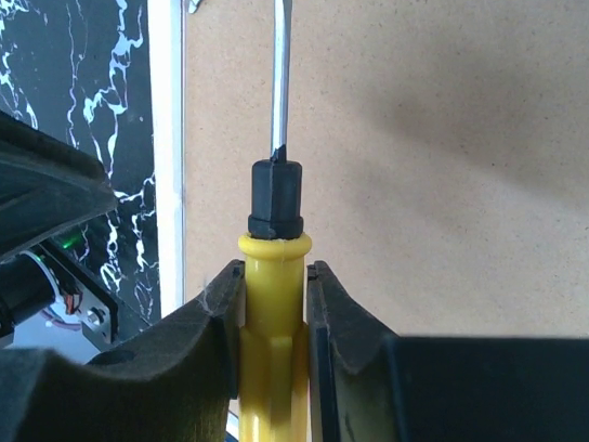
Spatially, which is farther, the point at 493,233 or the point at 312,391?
the point at 493,233

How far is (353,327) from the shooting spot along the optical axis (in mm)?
89

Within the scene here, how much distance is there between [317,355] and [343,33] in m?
0.135

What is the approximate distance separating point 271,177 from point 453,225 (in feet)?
0.354

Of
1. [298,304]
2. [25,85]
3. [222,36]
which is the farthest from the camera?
[25,85]

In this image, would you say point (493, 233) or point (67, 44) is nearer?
point (493, 233)

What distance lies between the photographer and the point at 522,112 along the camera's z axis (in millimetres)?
157

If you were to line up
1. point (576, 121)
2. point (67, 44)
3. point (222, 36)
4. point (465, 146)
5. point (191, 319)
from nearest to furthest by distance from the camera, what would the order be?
point (191, 319)
point (576, 121)
point (465, 146)
point (222, 36)
point (67, 44)

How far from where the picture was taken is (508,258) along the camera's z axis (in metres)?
0.184

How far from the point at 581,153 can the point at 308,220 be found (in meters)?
0.125

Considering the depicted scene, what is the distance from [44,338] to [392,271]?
56.1 cm

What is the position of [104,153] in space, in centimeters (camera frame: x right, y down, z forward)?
(-13.9, -5.0, 34.4)

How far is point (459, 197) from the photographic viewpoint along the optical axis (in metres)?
0.185

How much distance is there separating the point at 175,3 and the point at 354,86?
0.098 metres

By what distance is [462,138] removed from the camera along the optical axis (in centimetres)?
17.4

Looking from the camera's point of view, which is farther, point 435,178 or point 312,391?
point 435,178

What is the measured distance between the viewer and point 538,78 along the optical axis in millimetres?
150

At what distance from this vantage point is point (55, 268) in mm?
483

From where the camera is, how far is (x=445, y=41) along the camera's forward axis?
16.2 cm

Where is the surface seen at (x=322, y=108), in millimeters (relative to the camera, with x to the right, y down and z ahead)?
(12, -49, 204)

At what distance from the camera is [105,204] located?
0.731 feet

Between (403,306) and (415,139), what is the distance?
0.280ft

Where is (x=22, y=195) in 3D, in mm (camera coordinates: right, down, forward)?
(-114, -11, 197)
